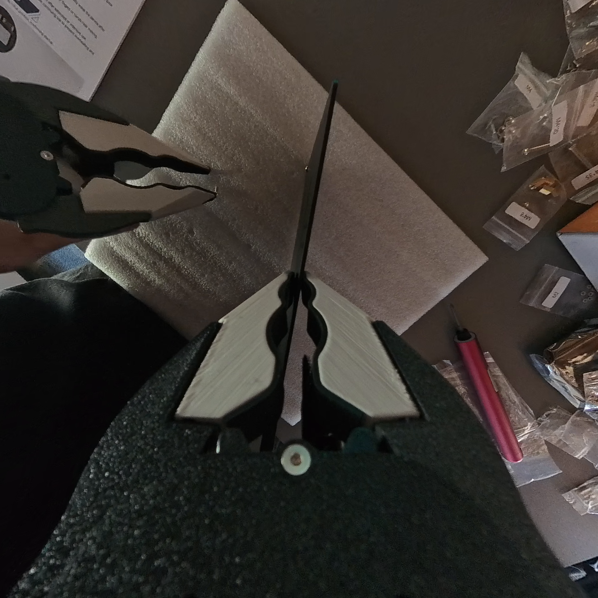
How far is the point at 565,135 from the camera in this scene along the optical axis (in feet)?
0.669

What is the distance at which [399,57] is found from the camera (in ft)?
0.670

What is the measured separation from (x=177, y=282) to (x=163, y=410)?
9.33 inches

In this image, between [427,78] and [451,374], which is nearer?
[427,78]

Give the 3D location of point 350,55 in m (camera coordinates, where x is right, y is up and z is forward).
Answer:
(0.042, 0.201, 0.207)

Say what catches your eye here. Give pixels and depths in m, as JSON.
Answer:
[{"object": "dark table", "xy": [420, 64], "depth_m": 0.204}, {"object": "thin black plate", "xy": [318, 168], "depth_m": 0.116}]

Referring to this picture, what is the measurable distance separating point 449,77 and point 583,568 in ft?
7.663

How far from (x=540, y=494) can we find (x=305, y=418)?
29.8cm

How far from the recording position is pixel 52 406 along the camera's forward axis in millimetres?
181

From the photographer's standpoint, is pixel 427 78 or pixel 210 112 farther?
pixel 210 112

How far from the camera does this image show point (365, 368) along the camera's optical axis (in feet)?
0.251

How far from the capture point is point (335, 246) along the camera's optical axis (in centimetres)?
24.9

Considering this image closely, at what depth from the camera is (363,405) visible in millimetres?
66

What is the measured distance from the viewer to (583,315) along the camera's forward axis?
0.243 metres

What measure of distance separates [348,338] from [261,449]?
15.5cm

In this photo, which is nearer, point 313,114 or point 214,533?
point 214,533

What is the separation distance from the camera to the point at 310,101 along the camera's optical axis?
0.217 m

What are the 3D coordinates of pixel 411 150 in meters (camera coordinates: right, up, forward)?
(0.099, 0.131, 0.221)
